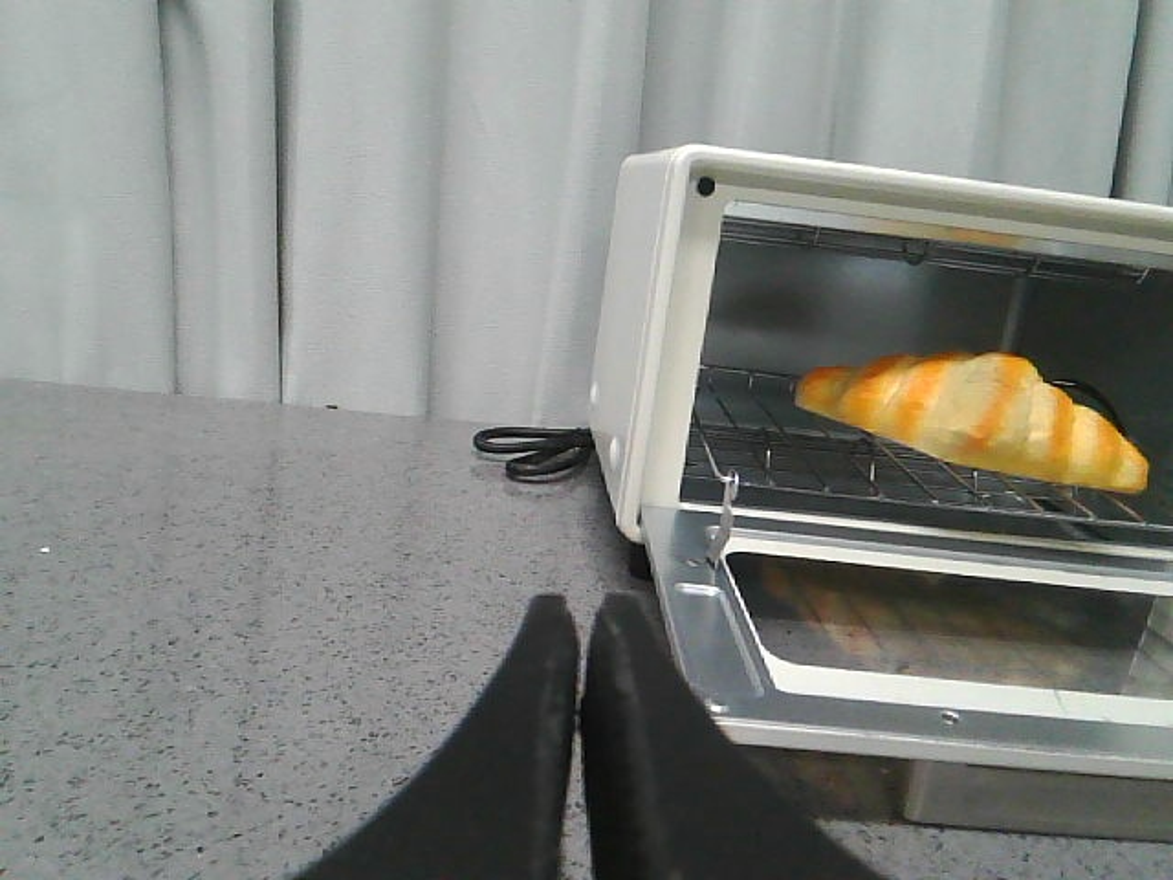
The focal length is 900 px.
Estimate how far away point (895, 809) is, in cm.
29.0
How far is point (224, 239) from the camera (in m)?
0.63
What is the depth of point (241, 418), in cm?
61.8
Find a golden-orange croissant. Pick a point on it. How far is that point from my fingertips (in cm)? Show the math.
Where the fingertips would meet: pixel (584, 660), depth ~ 11.6 cm
Golden-orange croissant: pixel (975, 411), depth ~ 40.5 cm
Forward = object depth - fingertip depth = 40.5 - 11.6 = 28.9 cm
Right of the fingertips ~ 17.3 cm
Down from the fingertips ~ -2.9 cm
Straight-line distance = sqrt(forward**2 + right**2 + down**2) = sqrt(28.9**2 + 17.3**2 + (-2.9)**2) = 33.8 cm
